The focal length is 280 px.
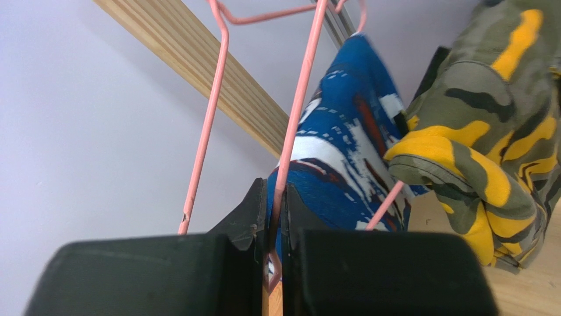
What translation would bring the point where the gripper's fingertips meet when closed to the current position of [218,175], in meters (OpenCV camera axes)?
(-0.091, 0.012, 0.291)

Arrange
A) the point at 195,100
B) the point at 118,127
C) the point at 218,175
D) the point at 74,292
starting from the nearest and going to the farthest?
the point at 74,292
the point at 118,127
the point at 195,100
the point at 218,175

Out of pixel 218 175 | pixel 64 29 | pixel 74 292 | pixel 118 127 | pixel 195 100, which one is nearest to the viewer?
pixel 74 292

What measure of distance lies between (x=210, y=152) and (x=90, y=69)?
179 millimetres

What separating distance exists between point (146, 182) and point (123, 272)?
0.375 meters

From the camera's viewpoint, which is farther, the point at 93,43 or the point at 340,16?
the point at 340,16

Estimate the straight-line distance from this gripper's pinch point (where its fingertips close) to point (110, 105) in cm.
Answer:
26.7

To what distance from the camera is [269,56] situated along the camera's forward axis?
17.13 inches

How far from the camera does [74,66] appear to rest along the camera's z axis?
290 millimetres

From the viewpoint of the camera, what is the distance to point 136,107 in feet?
1.115

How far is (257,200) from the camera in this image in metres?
0.116

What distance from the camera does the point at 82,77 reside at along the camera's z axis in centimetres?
29.7

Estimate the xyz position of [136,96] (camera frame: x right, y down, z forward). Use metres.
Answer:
(-0.168, -0.072, 0.335)

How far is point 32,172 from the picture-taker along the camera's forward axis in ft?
0.965

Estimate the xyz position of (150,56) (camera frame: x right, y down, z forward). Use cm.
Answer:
(-15.0, -11.8, 33.2)

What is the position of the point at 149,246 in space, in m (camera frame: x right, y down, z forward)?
(-0.016, 0.011, 0.034)

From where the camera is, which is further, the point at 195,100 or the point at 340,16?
the point at 340,16

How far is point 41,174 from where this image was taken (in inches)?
11.79

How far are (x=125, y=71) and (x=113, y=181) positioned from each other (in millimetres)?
134

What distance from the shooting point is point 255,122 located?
1.074ft

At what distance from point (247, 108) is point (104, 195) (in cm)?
20.8

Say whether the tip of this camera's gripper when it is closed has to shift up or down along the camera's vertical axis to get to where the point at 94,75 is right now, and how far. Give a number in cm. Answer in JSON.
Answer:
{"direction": "up", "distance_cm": 10.6}

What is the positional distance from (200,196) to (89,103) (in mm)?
193

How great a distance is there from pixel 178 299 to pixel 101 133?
0.351m

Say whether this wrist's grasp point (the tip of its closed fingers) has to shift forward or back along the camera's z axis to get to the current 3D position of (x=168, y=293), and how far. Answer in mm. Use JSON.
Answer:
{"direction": "back", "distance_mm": 118}

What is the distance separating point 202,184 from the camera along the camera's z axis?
428 mm

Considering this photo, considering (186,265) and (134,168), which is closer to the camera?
(186,265)
